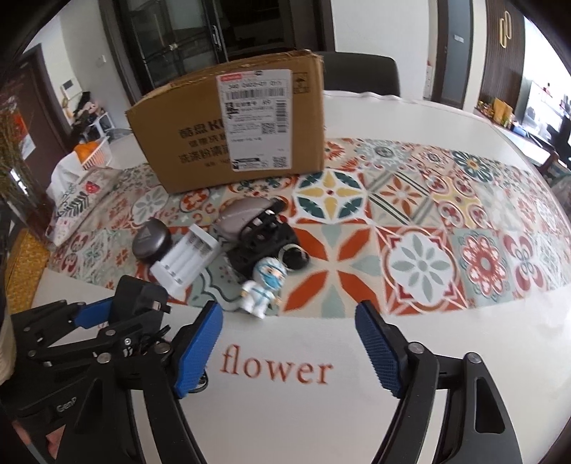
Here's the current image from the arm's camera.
Query: Point (318, 395) is how far from point (292, 324), in meters?
Result: 0.064 m
Query: Give me the range from the camera to point (453, 273). Give it in meters.
Result: 0.178 m
Query: What depth would a depth sensor at the camera report for point (292, 324), in meters?
Result: 0.176 m
